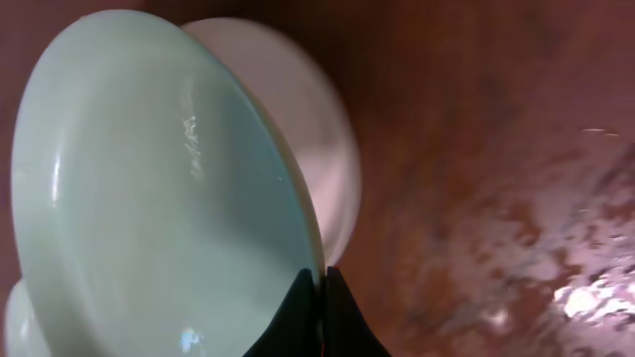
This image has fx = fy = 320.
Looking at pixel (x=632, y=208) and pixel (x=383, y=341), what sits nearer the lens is pixel (x=632, y=208).
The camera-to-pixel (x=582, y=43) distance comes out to 5.3 inches.
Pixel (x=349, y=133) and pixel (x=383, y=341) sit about 5.2 inches from each other.
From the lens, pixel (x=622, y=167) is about 5.4 inches away.
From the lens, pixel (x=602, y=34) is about 5.2 inches away.
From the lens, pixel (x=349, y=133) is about 7.3 inches away.
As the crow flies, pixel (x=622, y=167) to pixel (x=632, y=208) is 0.7 inches.
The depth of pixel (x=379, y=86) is 6.8 inches.
